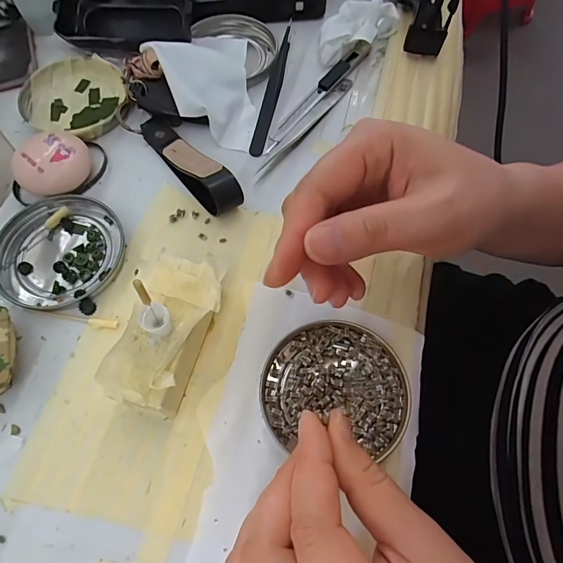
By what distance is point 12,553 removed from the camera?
190 millimetres

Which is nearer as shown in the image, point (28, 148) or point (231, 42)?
point (28, 148)

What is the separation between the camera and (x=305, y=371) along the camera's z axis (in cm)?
22.1

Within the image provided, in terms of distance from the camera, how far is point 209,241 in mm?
260

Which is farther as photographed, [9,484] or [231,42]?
[231,42]

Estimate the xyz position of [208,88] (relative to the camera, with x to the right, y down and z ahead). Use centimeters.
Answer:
(-5.5, -14.4, 29.3)

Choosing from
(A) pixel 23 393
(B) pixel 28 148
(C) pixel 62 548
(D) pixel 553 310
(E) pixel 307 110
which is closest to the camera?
(C) pixel 62 548

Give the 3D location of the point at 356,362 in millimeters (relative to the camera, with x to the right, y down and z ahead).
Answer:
(43, 46, 223)

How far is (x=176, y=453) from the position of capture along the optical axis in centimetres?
20.9

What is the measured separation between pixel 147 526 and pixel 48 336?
0.121m

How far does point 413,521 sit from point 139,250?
0.687 ft

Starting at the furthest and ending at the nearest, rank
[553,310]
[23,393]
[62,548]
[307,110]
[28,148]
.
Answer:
1. [553,310]
2. [307,110]
3. [28,148]
4. [23,393]
5. [62,548]

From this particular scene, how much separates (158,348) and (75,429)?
70 mm

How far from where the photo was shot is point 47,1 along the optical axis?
12.25 inches

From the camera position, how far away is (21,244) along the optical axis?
25.5 centimetres

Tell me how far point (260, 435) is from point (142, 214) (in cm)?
16.4

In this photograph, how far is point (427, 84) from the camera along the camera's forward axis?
313 millimetres

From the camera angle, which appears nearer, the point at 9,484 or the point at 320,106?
the point at 9,484

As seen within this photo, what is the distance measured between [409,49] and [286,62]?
0.101 metres

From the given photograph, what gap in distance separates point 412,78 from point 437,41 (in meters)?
0.035

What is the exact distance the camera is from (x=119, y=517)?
197 mm

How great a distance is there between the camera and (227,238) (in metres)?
0.261

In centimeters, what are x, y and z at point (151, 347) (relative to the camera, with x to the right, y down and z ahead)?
(-6.6, 3.3, 19.8)
